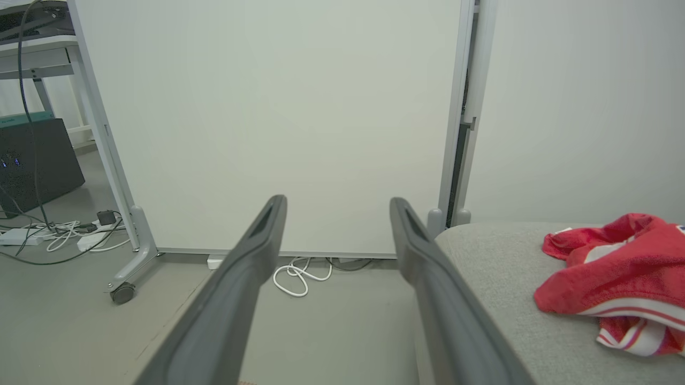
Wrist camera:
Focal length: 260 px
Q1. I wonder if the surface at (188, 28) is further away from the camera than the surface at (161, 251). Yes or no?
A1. No.

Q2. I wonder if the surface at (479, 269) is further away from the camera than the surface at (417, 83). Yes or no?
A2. No.

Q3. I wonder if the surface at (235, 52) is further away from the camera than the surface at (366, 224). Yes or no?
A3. No.

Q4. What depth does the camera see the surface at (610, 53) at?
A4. 56.9 cm.

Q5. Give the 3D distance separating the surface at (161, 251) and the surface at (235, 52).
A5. 74.1 cm.

